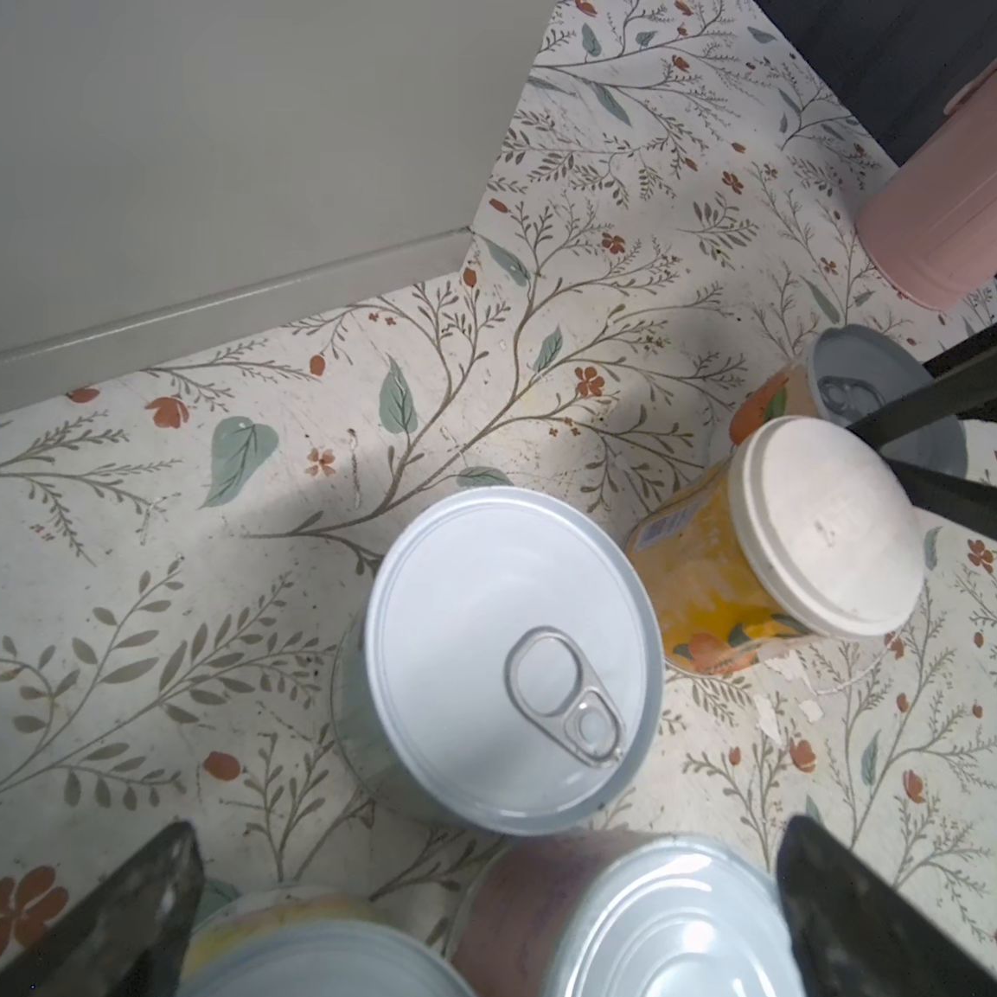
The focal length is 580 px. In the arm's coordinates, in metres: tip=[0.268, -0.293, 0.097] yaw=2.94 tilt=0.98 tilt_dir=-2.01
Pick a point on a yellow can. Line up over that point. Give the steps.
Yellow can: at (320, 980)
Where the gripper would land: (382, 848)
Error right in the picture ≈ -0.021 m
Error up in the picture ≈ -0.018 m
Picture right, in the arm's axes = (cos(yaw), sin(yaw)) = (cos(2.94), sin(2.94)) = (-0.980, 0.200)
Picture up, in the arm's axes = (-sin(yaw), cos(yaw)) = (-0.200, -0.980)
Move = error right × picture right + error up × picture up = -0.021 × (-0.980, 0.200) + (-0.018) × (-0.200, -0.980) = (0.024, 0.013) m
Goal = tip + move = (0.268, -0.293) + (0.024, 0.013) = (0.292, -0.280) m
Distance to move = √(0.024² + 0.013²) = 0.027 m
Already lined up (within 0.02 m)? 0.027 ≥ 0.02, so no
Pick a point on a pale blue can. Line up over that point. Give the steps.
Pale blue can: at (510, 664)
Where the gripper would land: (382, 848)
Error right in the picture ≈ 0.015 m
Error up in the picture ≈ 0.036 m
Picture right, in the arm's axes = (cos(yaw), sin(yaw)) = (cos(2.94), sin(2.94)) = (-0.980, 0.200)
Picture up, in the arm's axes = (-sin(yaw), cos(yaw)) = (-0.200, -0.980)
Move = error right × picture right + error up × picture up = 0.015 × (-0.980, 0.200) + 0.036 × (-0.200, -0.980) = (-0.022, -0.032) m
Goal = tip + move = (0.268, -0.293) + (-0.022, -0.032) = (0.246, -0.325) m
Distance to move = √((-0.022)² + (-0.032)²) = 0.039 m
Already lined up (within 0.02 m)? 0.039 ≥ 0.02, so no
